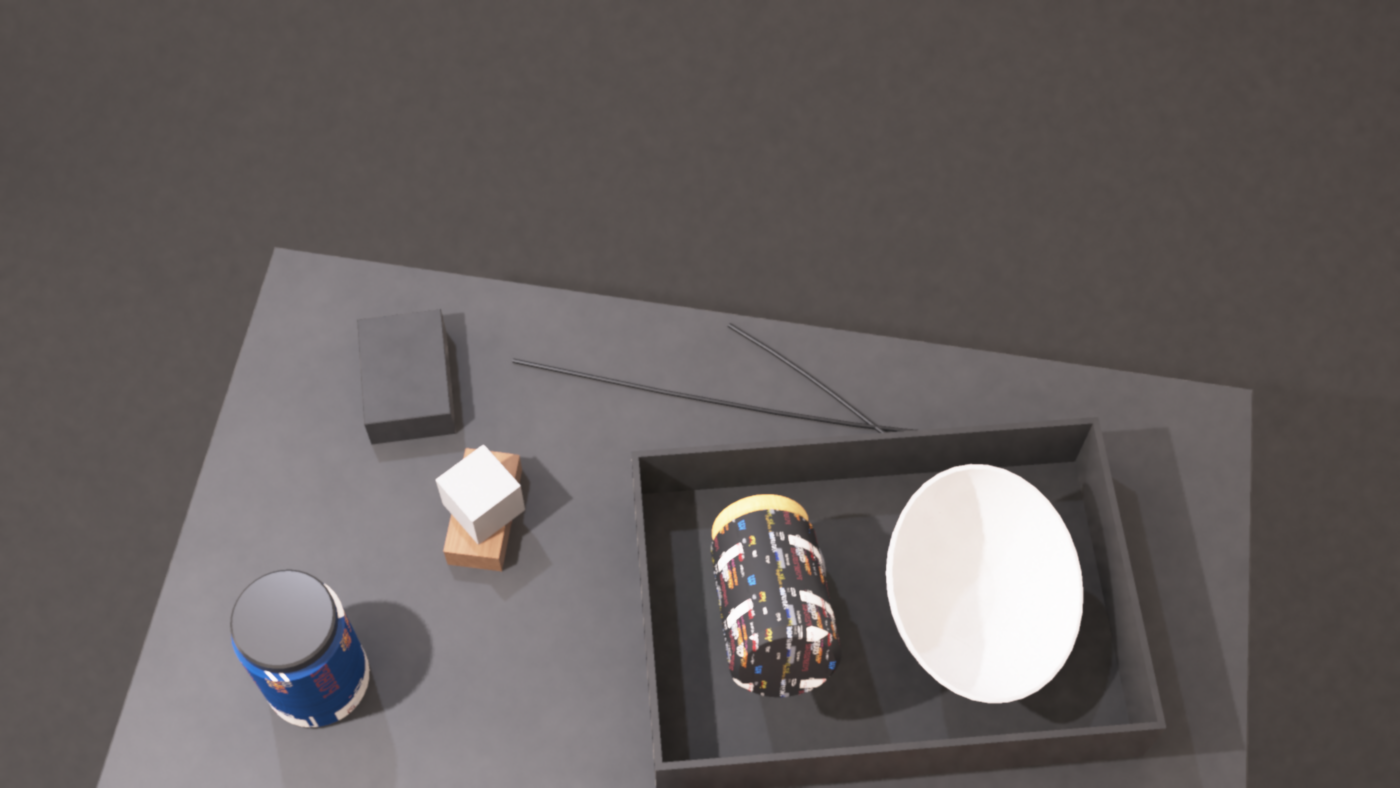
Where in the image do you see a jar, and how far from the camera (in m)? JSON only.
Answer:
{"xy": [773, 597], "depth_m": 1.244}

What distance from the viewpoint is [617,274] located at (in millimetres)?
2364

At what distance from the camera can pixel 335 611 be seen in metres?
1.245

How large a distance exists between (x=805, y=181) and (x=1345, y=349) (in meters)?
0.771

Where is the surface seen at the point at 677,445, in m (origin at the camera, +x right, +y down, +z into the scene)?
(-0.019, 0.044, 1.463)

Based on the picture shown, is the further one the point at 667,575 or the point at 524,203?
the point at 524,203

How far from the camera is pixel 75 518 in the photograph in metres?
2.187

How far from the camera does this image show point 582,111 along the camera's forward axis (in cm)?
249.3

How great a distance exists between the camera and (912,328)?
91.69 inches

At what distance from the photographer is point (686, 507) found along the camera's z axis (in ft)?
4.700

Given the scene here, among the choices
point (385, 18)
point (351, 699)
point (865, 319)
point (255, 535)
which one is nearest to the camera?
point (351, 699)

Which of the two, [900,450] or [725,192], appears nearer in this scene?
[900,450]

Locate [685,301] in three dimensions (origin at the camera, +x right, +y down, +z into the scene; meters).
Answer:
(-0.020, -0.126, 2.345)

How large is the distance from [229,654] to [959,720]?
0.582 m

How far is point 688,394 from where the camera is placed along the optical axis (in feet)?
4.860

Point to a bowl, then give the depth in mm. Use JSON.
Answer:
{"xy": [985, 583], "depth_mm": 1352}

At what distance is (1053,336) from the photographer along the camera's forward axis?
7.629ft

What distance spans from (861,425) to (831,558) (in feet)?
0.413

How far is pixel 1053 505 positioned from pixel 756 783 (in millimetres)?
348
